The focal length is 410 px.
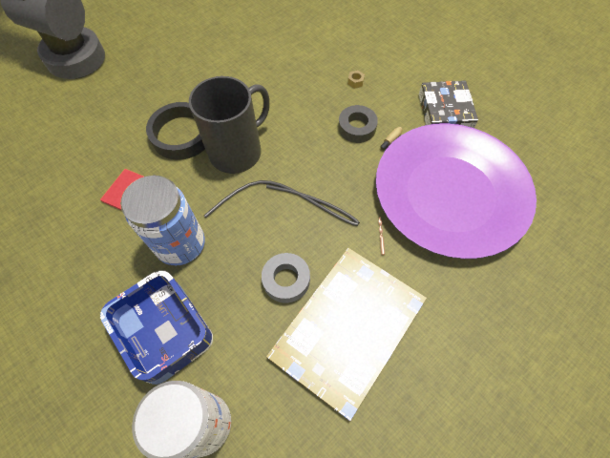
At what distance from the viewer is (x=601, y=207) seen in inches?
23.27

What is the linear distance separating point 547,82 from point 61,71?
824 millimetres

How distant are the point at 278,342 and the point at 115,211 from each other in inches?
12.03

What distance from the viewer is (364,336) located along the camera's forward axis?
1.652 feet

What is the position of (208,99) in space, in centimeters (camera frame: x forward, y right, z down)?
(59.1, -13.4, -18.1)

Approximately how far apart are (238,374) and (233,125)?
12.30 inches

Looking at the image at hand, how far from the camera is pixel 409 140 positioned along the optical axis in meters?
0.63

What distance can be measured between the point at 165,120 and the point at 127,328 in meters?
0.33

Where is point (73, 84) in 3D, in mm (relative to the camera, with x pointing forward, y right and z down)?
(721, -388, -244)

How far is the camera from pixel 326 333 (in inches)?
19.93

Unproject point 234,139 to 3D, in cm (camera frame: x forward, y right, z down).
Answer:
(56.6, -9.5, -12.0)

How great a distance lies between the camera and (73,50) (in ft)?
2.31

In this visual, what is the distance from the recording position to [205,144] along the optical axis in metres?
0.59

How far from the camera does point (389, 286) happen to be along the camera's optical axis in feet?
1.75

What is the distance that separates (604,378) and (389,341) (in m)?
0.26

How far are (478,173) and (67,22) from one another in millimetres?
671

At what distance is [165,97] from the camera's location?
2.310 feet

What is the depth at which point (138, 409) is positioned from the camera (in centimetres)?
36.9
